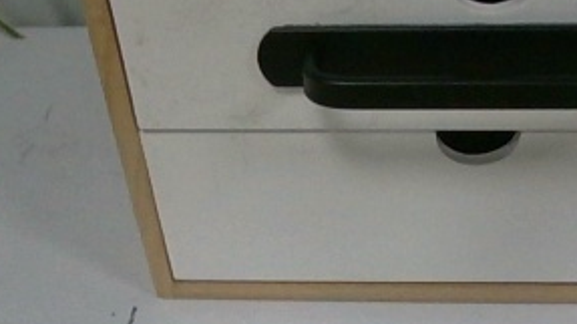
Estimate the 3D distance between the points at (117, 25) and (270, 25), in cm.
6.6
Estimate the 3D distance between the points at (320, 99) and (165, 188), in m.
0.113
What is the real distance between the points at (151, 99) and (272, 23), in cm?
6.9
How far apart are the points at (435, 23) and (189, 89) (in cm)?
11.5
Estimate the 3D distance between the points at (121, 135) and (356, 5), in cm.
13.2
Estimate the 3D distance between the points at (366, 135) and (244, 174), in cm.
6.4
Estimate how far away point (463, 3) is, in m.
0.332
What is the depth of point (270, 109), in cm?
36.1
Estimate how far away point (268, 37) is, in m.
0.339
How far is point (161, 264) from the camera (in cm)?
42.6
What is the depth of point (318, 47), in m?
0.335
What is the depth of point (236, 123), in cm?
36.7
